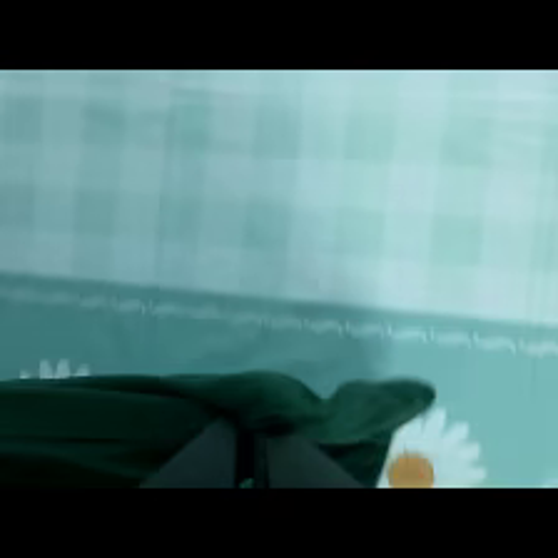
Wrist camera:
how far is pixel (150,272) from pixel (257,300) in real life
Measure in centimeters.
10.2cm
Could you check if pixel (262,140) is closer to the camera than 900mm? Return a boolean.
True
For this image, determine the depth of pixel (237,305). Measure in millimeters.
511mm
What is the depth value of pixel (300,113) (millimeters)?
505mm
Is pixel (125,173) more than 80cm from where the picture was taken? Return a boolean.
False
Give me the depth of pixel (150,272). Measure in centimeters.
52.2cm
